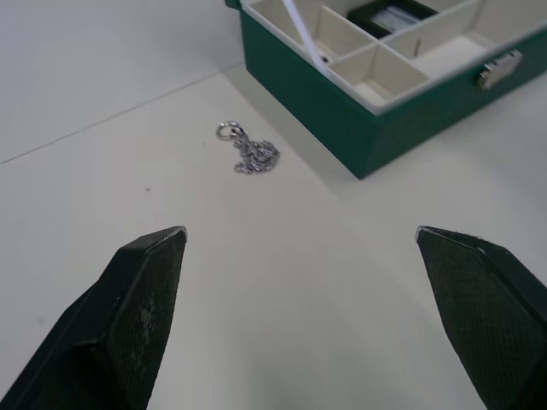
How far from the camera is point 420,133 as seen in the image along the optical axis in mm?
243

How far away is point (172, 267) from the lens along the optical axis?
0.291ft

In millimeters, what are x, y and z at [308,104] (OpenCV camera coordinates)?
(28, -77, 256)

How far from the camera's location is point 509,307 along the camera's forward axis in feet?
0.209

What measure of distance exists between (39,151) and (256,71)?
20.6 cm

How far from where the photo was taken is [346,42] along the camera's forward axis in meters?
0.308

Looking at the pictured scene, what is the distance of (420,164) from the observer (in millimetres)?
254

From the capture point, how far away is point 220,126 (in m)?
0.283

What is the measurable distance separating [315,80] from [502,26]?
0.720 feet

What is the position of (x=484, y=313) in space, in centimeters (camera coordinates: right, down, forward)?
(4.5, 2.3, 7.1)

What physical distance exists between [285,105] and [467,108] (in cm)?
14.5

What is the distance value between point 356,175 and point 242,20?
0.542 ft

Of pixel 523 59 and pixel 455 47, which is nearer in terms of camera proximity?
pixel 523 59

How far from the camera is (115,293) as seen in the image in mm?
62

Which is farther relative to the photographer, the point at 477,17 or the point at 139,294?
the point at 477,17

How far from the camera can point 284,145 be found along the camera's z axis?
27.0cm

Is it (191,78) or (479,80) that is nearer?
(479,80)
